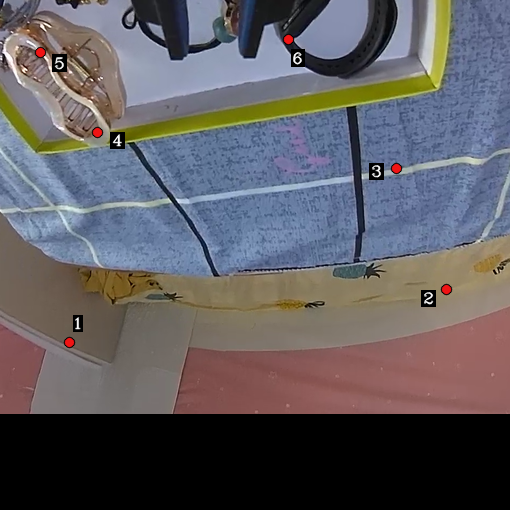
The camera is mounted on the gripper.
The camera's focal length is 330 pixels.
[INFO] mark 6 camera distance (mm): 148
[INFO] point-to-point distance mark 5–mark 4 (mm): 62
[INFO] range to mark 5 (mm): 136
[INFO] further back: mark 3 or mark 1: mark 1
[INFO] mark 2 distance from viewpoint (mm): 1084
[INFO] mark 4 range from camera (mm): 184
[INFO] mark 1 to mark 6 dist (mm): 1200
